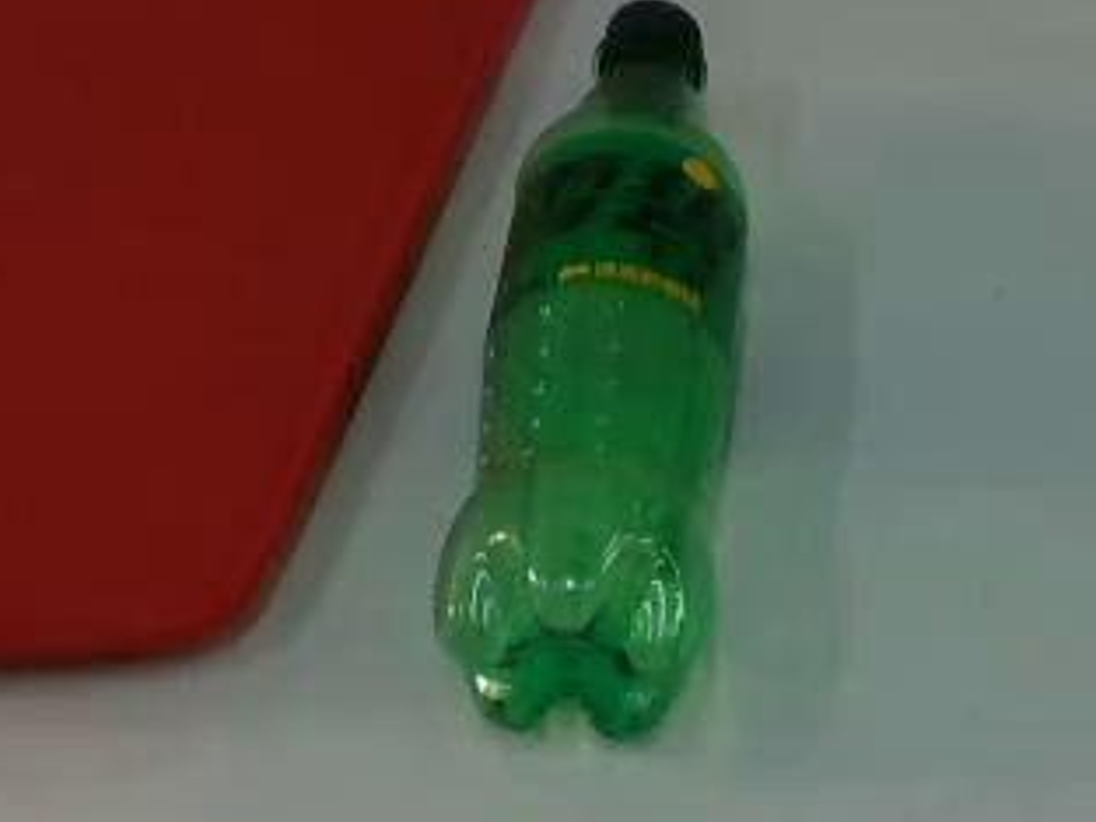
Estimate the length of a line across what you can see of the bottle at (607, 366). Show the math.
True size ≈ 5.8 cm
Endpoints: (489, 356), (729, 378)
Apparent size = √((729 - 489)² + (378 - 356)²) = 241 px
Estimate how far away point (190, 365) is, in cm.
56.7
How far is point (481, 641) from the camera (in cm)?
46.7
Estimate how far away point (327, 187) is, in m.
0.62
